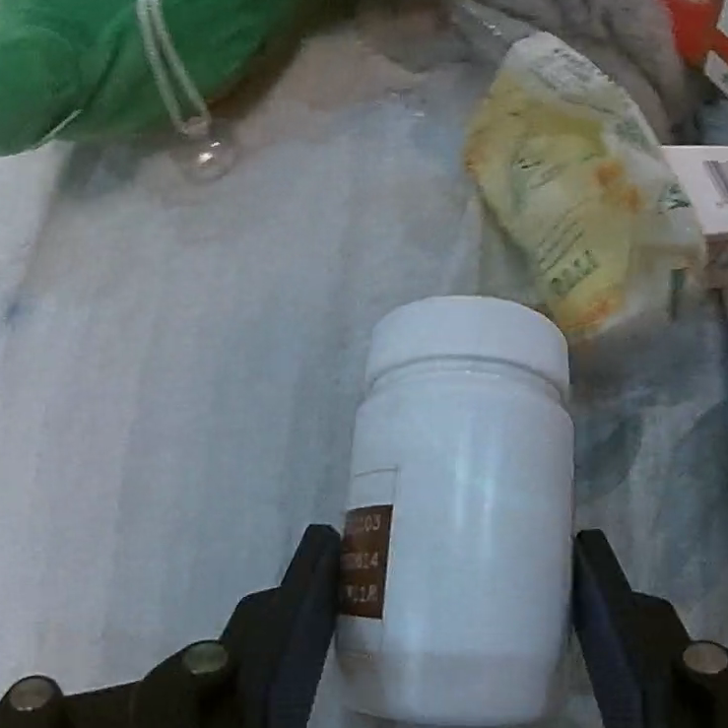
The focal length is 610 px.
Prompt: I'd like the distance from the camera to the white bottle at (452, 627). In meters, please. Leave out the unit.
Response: 0.084

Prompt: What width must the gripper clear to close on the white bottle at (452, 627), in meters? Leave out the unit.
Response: 0.038

